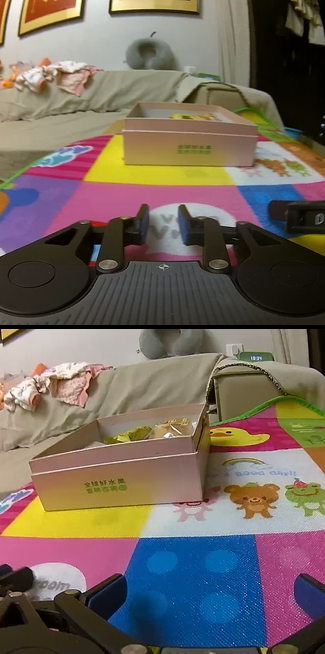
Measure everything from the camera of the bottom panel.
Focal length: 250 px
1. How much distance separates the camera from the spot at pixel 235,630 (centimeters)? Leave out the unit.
12.2
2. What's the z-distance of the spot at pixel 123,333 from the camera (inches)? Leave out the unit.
49.0
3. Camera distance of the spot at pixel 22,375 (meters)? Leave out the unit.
1.445
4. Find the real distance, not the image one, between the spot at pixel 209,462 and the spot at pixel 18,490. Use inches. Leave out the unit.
12.6
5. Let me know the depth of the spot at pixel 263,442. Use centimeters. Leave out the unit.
39.0
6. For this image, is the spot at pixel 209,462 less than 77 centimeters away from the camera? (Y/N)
Y.
